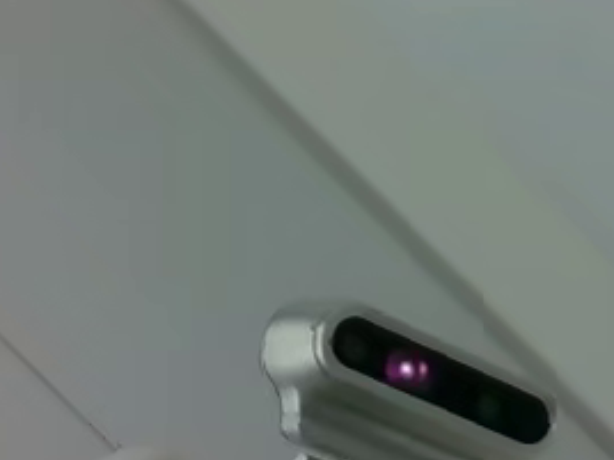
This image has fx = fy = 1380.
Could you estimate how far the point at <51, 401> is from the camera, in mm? About 1265 mm
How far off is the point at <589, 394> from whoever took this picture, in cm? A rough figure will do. About 118 cm
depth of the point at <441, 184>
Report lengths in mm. About 1063 mm
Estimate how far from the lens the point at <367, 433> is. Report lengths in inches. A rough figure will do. About 15 in
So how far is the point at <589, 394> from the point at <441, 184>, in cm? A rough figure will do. About 26 cm
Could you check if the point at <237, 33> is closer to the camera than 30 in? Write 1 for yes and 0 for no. 0
